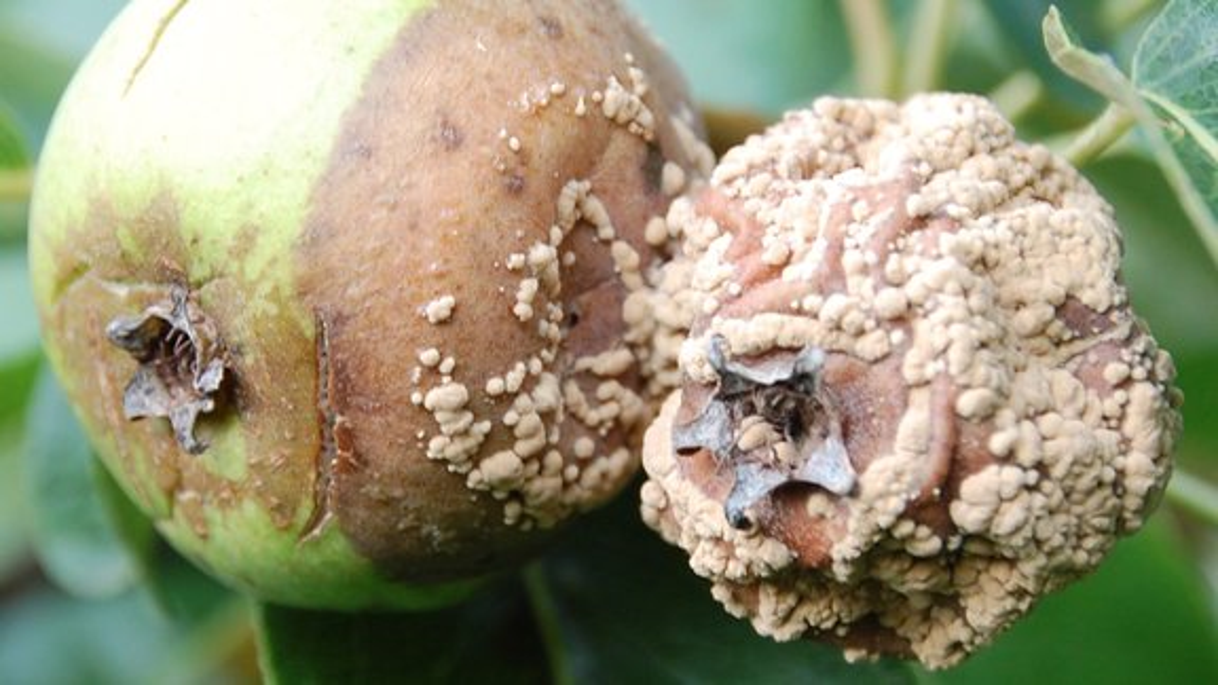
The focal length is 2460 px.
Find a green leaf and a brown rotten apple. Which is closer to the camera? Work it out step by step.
Green leaf: pixel (70, 502), depth ≈ 28.8 cm
Brown rotten apple: pixel (901, 379), depth ≈ 18.7 cm
Depths: 18.7 < 28.8
Closer to the camera: brown rotten apple
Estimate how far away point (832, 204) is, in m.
0.19
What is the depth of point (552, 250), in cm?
20.2
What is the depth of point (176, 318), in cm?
20.2
